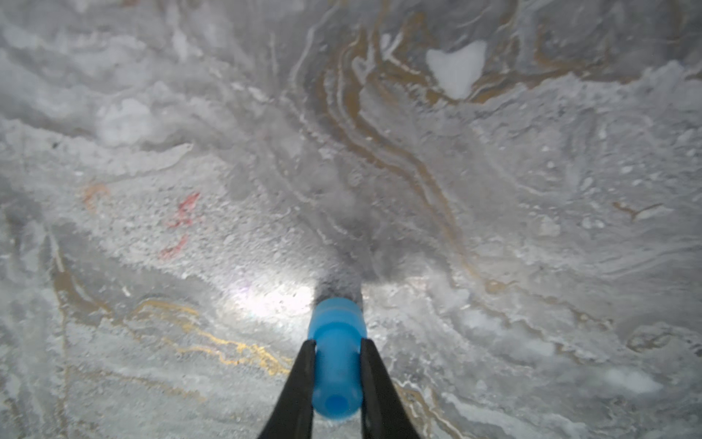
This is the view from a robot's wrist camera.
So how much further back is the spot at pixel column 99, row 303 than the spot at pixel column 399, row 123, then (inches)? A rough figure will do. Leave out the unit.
1
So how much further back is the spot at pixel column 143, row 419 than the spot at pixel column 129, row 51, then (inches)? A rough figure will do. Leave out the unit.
2
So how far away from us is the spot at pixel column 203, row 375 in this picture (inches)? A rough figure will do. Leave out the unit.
5
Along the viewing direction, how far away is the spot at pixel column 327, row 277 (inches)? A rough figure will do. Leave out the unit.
5
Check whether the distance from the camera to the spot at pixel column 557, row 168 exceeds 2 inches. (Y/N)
Y
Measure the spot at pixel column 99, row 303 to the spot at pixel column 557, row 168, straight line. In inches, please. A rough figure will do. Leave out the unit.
9
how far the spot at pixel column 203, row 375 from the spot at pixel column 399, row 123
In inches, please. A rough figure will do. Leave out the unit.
6
